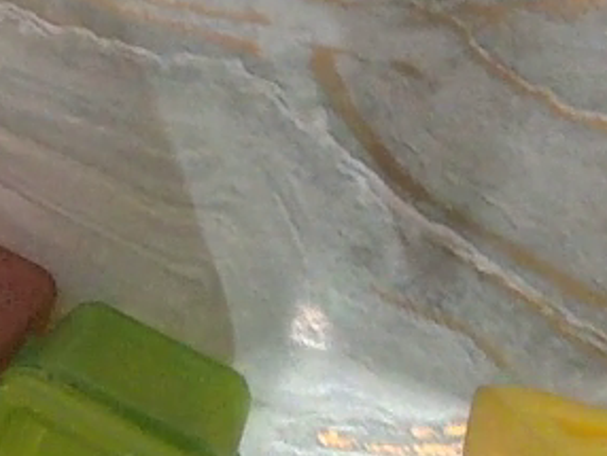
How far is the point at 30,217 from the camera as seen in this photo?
10.7 cm

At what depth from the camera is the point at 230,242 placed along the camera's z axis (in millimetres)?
104

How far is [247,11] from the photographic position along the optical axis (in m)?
0.092

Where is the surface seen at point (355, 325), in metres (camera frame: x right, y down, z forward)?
(0.006, 0.012, 0.105)

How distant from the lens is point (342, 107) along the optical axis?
0.312 feet

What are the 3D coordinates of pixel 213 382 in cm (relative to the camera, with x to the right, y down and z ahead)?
(-1.1, 1.9, 10.4)

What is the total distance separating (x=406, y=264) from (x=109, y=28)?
0.045 m

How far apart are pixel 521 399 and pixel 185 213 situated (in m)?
0.043

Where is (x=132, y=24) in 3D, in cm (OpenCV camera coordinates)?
(-2.0, -2.4, 9.5)

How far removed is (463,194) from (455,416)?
0.094ft

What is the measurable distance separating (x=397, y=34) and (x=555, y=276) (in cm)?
3.3

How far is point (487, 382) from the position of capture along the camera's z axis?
105mm

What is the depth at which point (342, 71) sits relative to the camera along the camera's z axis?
0.307ft

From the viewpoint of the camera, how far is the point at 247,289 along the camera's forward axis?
10.6cm

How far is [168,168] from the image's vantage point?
0.101 m

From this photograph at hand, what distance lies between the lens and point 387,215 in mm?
99

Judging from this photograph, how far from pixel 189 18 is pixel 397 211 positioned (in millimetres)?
33

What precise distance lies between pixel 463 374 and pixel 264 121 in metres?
0.039
